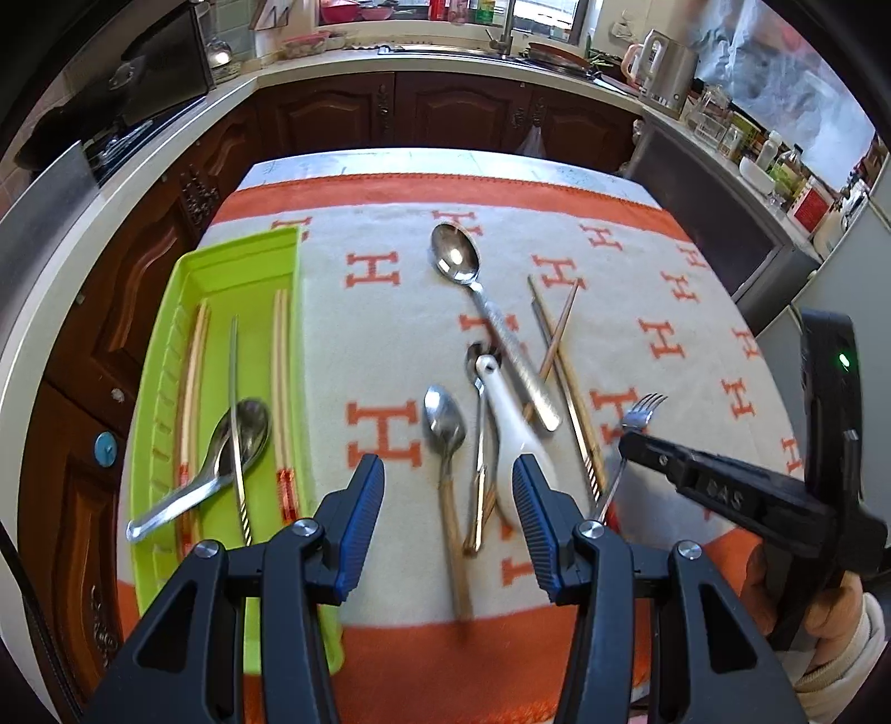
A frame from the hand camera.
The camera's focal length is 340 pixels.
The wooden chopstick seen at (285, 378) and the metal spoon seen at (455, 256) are 170 mm apart.
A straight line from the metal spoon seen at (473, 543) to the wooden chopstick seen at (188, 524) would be 181 mm long.
